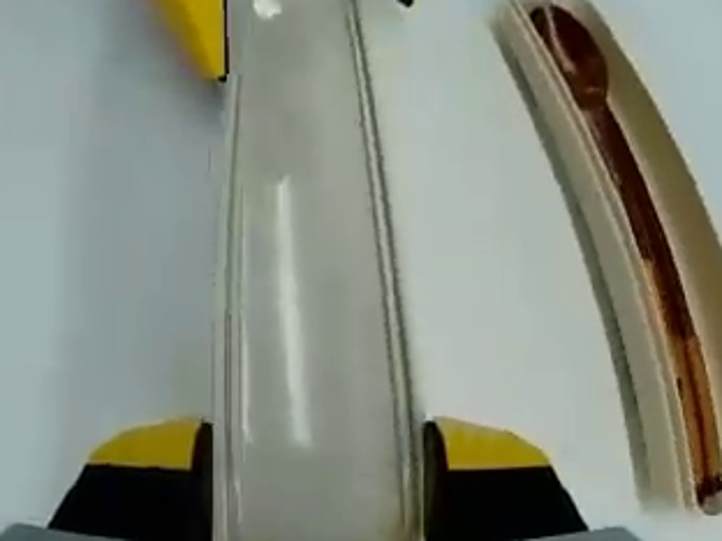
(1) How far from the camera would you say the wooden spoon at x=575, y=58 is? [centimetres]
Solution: 18.7
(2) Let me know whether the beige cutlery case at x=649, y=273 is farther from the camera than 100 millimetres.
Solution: Yes
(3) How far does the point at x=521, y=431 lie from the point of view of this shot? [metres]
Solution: 0.142
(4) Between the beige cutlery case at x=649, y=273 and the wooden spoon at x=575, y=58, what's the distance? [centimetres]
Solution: 9.9
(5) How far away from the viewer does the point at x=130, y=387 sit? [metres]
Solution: 0.130
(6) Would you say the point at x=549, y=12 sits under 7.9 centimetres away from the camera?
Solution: No
